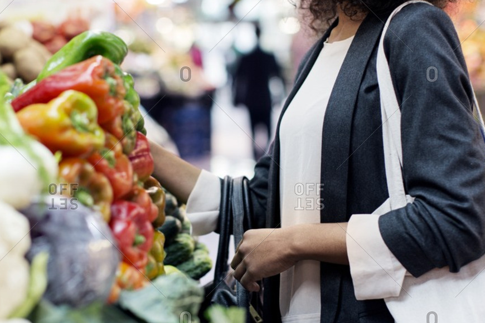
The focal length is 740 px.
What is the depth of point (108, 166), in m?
1.119
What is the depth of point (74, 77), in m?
1.112
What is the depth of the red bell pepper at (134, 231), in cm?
111.3
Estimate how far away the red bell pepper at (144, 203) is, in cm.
120.5
